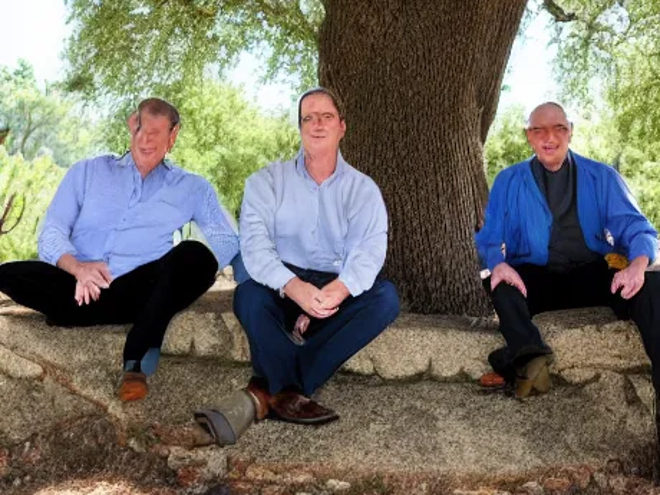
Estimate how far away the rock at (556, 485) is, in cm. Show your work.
Endpoints: (542, 483), (571, 485)
Physical size ≈ 12.1 cm
Apparent size = √((571 − 542)² + (485 − 483)²) = 29 px
Focal length ≈ 850 px
Depth = focal length × physical size ÷ apparent size = 850 × 12.1 ÷ 29 = 354.7 cm
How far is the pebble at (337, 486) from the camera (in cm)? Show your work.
Endpoints: (325, 483), (349, 489)
Physical size ≈ 10.5 cm
Apparent size = √((349 − 325)² + (489 − 483)²) = 25 px
Depth = focal length × physical size ÷ apparent size = 850 × 10.5 ÷ 25 = 357.0 cm
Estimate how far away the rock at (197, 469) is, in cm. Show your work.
Endpoints: (167, 465), (227, 464)
Physical size ≈ 26.8 cm
Apparent size = √((227 − 167)² + (465 − 464)²) = 60 px
Depth = focal length × physical size ÷ apparent size = 850 × 26.8 ÷ 60 = 379.7 cm
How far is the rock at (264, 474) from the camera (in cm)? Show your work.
Endpoints: (245, 471), (280, 476)
Physical size ≈ 15.4 cm
Apparent size = √((280 − 245)² + (476 − 471)²) = 35 px
Depth = focal length × physical size ÷ apparent size = 850 × 15.4 ÷ 35 = 374.0 cm
